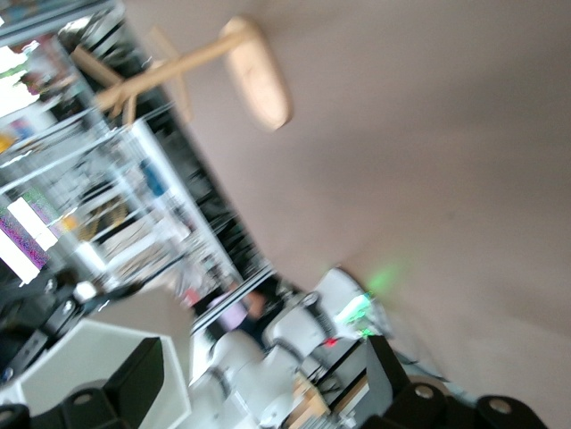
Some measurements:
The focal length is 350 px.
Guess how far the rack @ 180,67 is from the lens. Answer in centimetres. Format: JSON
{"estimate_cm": 60.1}
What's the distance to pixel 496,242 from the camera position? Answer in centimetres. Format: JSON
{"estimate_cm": 46.1}
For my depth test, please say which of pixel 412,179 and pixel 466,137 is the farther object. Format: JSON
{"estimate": "pixel 412,179"}
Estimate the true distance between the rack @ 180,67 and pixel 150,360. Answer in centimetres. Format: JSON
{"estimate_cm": 57.8}
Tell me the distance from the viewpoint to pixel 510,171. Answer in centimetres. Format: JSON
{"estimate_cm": 38.5}
